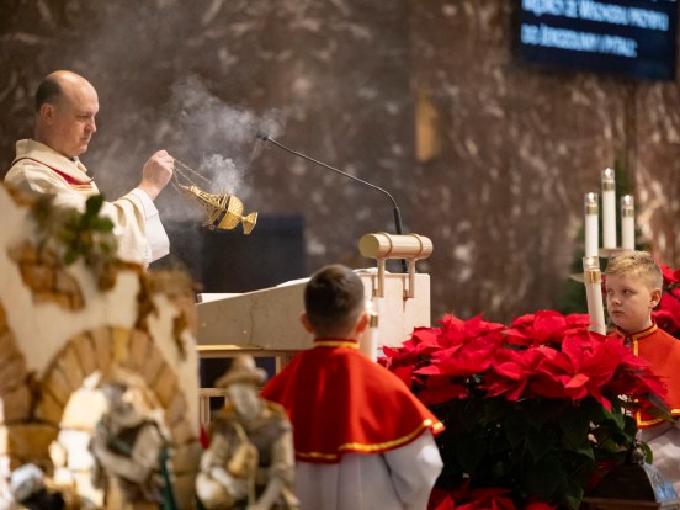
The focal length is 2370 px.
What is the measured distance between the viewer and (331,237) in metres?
12.9

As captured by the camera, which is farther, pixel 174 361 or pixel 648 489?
pixel 648 489

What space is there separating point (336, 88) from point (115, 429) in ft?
29.2

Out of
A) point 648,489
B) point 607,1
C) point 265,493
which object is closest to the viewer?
point 265,493

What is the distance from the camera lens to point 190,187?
776 centimetres

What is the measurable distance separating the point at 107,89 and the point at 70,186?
4218 millimetres

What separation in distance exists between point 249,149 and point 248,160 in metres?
0.09

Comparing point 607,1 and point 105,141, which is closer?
point 105,141

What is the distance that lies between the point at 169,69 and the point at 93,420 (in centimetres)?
722

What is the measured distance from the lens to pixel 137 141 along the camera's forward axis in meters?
11.7

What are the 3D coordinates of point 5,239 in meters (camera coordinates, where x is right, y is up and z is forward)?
(-0.63, 0.03, 4.47)

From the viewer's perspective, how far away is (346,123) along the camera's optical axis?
13.2 meters

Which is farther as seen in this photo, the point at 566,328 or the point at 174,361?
the point at 566,328

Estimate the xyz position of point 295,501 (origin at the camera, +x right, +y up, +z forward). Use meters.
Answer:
(-0.08, -0.46, 4.41)

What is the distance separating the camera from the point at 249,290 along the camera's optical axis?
12157 mm

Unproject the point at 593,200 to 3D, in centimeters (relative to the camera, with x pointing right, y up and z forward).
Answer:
(93, 20, 869)

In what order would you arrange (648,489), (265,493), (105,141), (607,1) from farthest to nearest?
(607,1), (105,141), (648,489), (265,493)

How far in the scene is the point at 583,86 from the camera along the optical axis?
1538cm

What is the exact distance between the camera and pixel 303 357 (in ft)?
17.8

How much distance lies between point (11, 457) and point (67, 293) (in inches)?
14.5

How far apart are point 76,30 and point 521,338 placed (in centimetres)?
491

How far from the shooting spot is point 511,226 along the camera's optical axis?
577 inches

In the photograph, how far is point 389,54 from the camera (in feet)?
44.1
